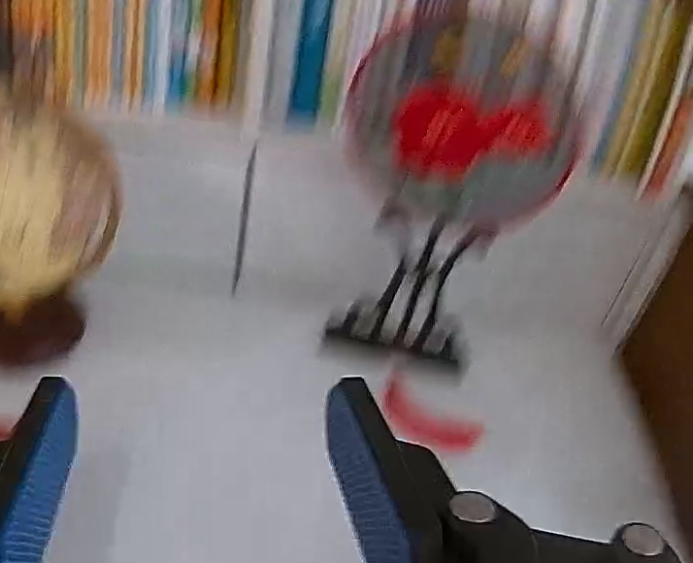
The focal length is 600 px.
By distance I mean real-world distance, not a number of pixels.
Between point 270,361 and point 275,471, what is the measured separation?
13.0cm

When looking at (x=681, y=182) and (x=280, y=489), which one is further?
(x=681, y=182)

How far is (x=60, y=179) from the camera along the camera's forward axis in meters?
0.41

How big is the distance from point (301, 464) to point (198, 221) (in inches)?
10.89

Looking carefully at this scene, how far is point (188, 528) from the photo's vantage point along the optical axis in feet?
1.41

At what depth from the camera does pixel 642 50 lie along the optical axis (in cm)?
56.4

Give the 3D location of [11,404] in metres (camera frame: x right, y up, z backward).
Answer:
(-0.295, -0.117, -0.471)

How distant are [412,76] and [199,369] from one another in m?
0.33

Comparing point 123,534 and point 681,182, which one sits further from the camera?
point 681,182

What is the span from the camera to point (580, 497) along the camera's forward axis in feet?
1.74

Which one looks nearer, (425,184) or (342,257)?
(425,184)

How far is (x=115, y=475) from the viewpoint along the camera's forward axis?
0.45 meters

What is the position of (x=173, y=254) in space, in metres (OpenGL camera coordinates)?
(-0.190, 0.029, -0.641)

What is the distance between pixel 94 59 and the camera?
540 millimetres

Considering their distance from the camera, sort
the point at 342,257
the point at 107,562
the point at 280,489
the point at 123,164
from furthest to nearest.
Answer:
the point at 342,257 → the point at 123,164 → the point at 280,489 → the point at 107,562

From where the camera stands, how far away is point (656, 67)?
1.881 feet

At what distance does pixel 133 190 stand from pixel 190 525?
0.34 metres

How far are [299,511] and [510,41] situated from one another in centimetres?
40.9

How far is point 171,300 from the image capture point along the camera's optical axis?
2.064ft

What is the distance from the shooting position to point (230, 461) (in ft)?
1.61

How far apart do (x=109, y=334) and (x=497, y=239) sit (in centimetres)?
42.4

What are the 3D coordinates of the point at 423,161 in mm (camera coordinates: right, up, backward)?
(69, 101, -509)

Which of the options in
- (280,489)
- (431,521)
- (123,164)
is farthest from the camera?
(123,164)
